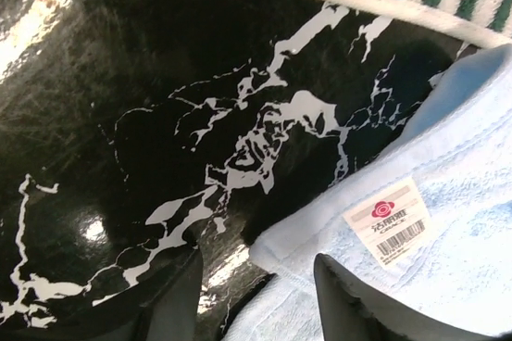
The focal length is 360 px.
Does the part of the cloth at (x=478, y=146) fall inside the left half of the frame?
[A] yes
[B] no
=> B
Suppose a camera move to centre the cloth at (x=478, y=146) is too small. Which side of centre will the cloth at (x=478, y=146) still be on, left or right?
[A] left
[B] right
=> B
